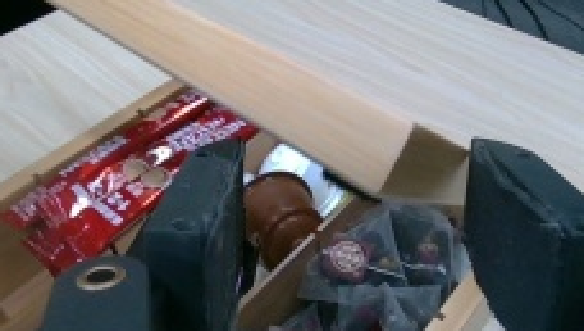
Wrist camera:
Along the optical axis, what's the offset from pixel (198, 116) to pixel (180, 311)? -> Roughly -263 mm
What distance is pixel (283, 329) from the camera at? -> Roughly 274 mm
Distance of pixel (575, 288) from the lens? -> Roughly 66 mm
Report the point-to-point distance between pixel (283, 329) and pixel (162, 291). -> Roughly 213 mm
